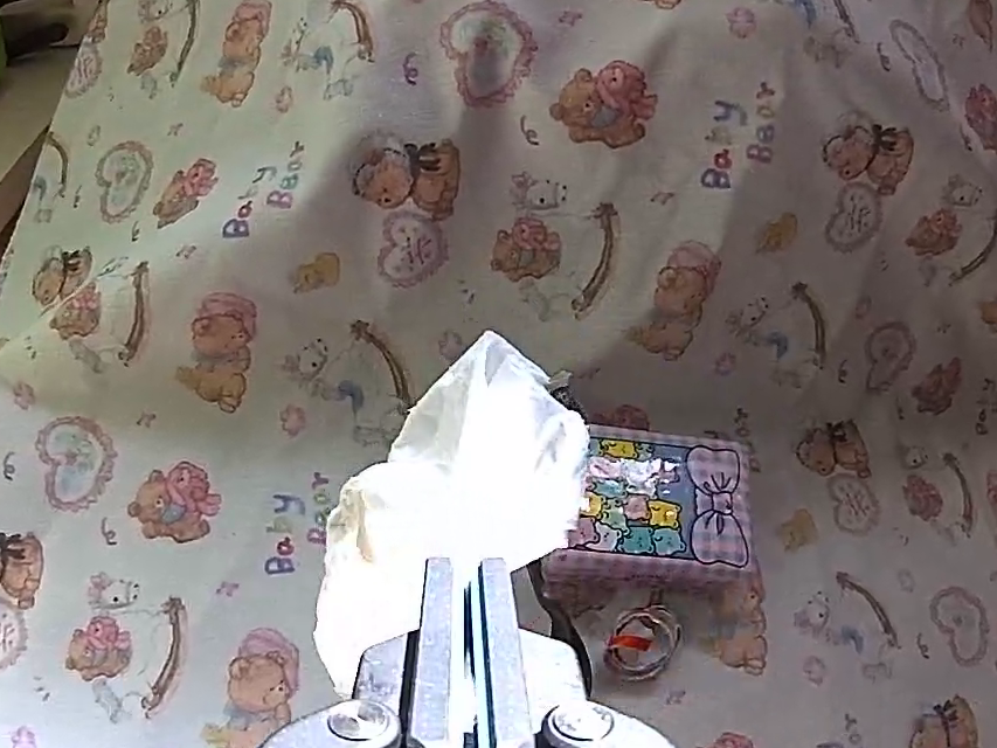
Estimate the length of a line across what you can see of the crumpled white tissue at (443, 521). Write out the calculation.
Physical size: about 7.4 cm
Edges: (317, 652), (558, 403)
Apparent size = sqrt((558 - 317)^2 + (652 - 403)^2) = 347 px
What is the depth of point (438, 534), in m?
0.134
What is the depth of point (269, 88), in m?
0.245
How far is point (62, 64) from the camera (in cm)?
38.9
